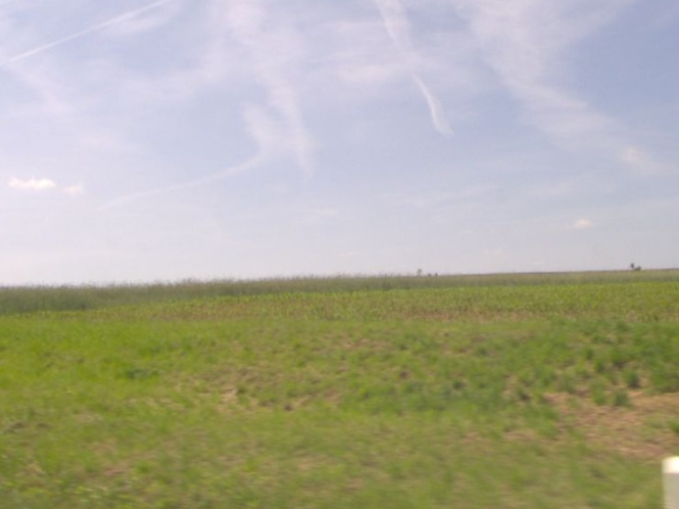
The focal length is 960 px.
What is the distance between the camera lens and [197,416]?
12.9 m

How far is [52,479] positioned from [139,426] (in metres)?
2.26

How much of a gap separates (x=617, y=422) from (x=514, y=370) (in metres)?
3.03

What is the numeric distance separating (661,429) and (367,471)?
5249mm

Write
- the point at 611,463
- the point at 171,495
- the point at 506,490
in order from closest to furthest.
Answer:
the point at 506,490
the point at 171,495
the point at 611,463

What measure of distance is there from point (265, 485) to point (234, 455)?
163 centimetres

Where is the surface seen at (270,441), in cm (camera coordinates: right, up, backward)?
(-72, -195, -1037)

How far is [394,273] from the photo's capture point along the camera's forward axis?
54.3 meters

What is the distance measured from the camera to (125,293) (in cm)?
4726

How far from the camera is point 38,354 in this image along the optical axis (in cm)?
1896

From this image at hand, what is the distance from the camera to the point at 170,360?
58.4ft

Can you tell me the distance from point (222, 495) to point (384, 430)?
12.1ft

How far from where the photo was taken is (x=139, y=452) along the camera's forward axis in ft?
33.9

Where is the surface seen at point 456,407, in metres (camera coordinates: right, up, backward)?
(1.63, -2.05, -13.13)

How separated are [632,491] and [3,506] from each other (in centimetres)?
528

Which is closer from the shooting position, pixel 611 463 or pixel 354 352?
pixel 611 463

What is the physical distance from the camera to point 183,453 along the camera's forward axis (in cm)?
982

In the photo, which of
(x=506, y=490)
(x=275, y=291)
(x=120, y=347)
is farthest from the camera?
(x=275, y=291)

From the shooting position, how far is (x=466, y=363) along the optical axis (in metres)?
15.9

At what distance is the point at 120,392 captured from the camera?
14773 mm

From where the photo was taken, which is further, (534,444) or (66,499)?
(534,444)

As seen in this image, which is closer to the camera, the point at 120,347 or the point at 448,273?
the point at 120,347

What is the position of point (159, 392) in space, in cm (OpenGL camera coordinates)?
(-279, -208, -1527)
